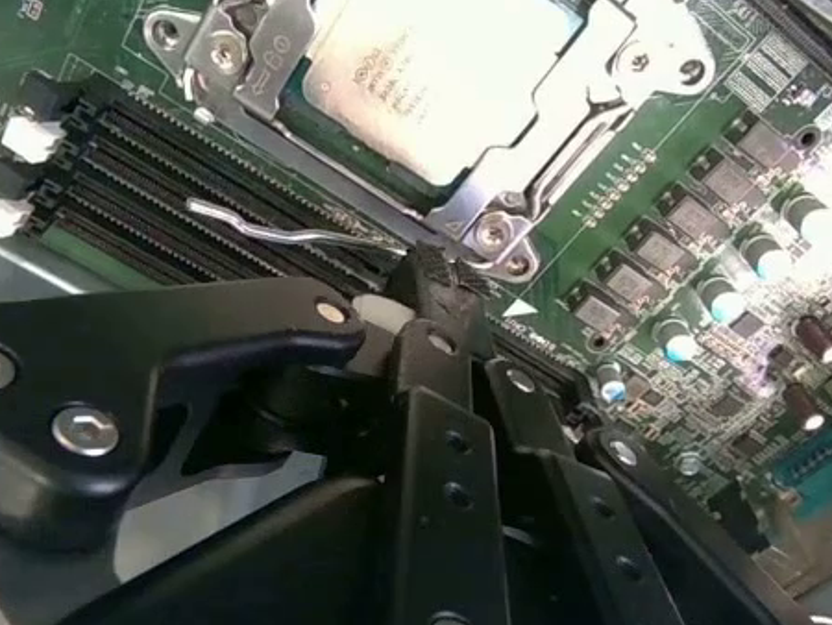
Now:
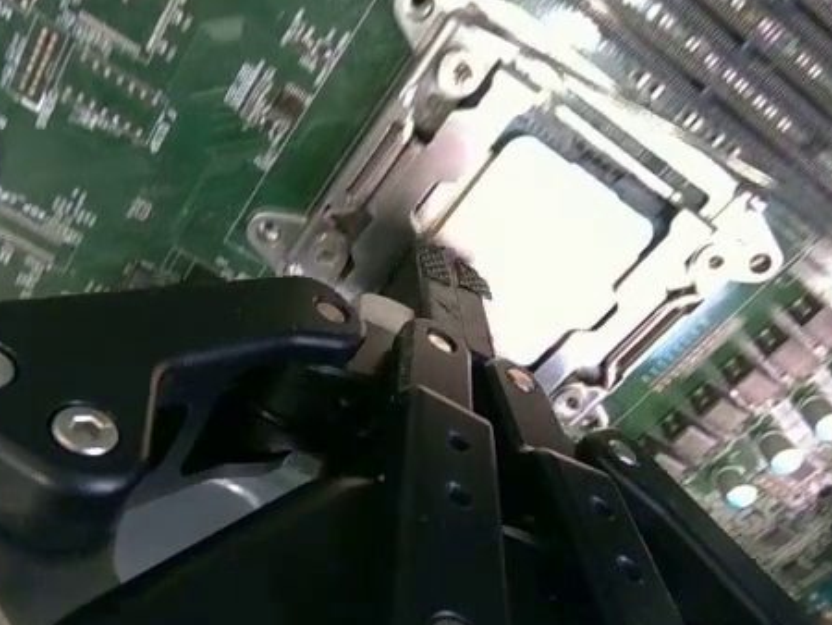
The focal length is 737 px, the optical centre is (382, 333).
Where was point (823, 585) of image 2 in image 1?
[777, 463]
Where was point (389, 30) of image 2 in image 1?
out of view
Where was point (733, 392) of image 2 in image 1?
[666, 225]
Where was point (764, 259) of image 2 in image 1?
[698, 68]
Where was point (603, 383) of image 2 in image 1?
[529, 213]
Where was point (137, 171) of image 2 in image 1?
out of view
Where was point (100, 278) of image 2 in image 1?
out of view
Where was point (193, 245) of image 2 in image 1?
[89, 50]
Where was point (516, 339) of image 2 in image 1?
[430, 154]
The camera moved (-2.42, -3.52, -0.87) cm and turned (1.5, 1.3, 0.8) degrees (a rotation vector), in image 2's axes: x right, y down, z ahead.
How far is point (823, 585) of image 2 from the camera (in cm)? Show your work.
Same point in image 1: (777, 463)
Lens distortion: small
With the camera's turn undone = (777, 463) rotated by (-1.5, -1.3, -0.8) degrees = (759, 476)
Disparity in y = 476 − 585 = -109 px
Pixels from centre = 476 − 333 = 143 px
Depth = (focal length × move down − pixels from centre × move ahead) / disparity = (737 × (-3.52) − 143 × (-0.87)) / (-109) = (-2594.24 − (-124.41)) / (-109) = -2469.83 / (-109) = 22.7 cm
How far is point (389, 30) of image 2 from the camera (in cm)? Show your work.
Same point in image 1: out of view, so can't triangulate
Depth by eye ≈ 13.8 cm
